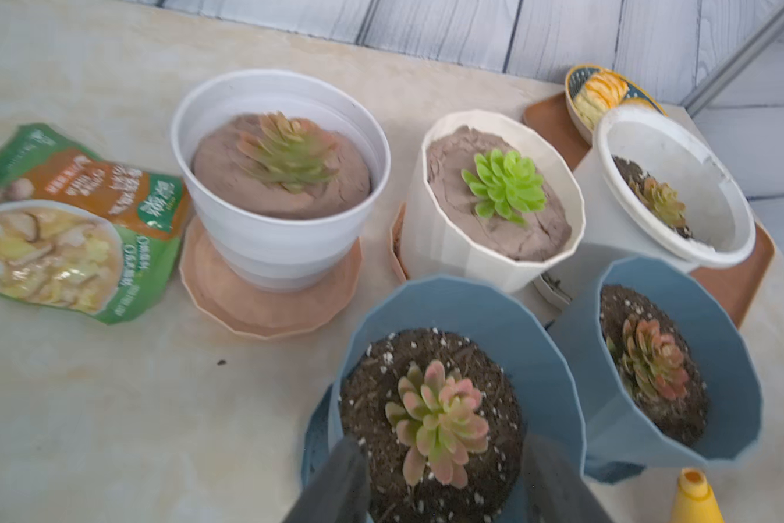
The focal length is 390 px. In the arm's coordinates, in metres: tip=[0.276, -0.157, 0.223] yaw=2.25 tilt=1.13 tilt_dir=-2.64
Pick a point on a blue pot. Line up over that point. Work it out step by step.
Blue pot: at (624, 437)
Spot straight below the gripper: (317, 501)
Error right in the image ≈ 0.173 m
Error up in the image ≈ 0.030 m
Image right, in the arm's axes = (cos(yaw), sin(yaw)) = (cos(2.25), sin(2.25)) = (-0.628, 0.778)
Image up, in the arm's axes = (-sin(yaw), cos(yaw)) = (-0.778, -0.628)
Move = error right * image right + error up * image up = 0.173 * (-0.628, 0.778) + 0.030 * (-0.778, -0.628) = (-0.132, 0.116) m
Target = tip + move = (0.276, -0.157) + (-0.132, 0.116) = (0.144, -0.041) m
Length of the move = sqrt((-0.132)^2 + 0.116^2) = 0.176 m
Lined up before the move (within 0.02 m)? 0.176 >= 0.02, so no
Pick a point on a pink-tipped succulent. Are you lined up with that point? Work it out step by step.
Pink-tipped succulent: at (651, 359)
Spot straight below the gripper: (317, 501)
Error right in the image ≈ 0.211 m
Error up in the image ≈ 0.079 m
Image right, in the arm's axes = (cos(yaw), sin(yaw)) = (cos(2.25), sin(2.25)) = (-0.628, 0.778)
Image up, in the arm's axes = (-sin(yaw), cos(yaw)) = (-0.778, -0.628)
Move = error right * image right + error up * image up = 0.211 * (-0.628, 0.778) + 0.079 * (-0.778, -0.628) = (-0.194, 0.115) m
Target = tip + move = (0.276, -0.157) + (-0.194, 0.115) = (0.082, -0.042) m
Length of the move = sqrt((-0.194)^2 + 0.115^2) = 0.226 m
Lined up (within 0.02 m)? 0.226 >= 0.02, so no
